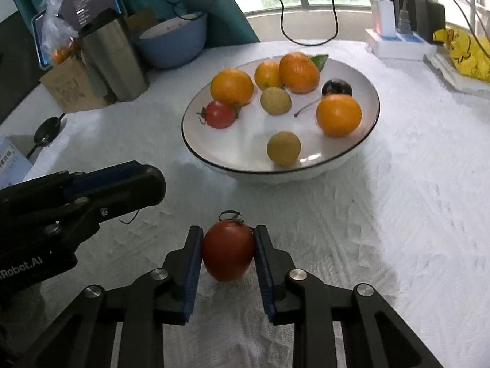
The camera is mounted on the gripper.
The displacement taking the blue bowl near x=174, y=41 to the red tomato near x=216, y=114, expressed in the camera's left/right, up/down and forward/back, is 3 in to the right, 7 in down and 5 in back.
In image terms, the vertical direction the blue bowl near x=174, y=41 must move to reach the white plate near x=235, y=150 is down.
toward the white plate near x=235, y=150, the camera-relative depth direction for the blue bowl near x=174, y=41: closer
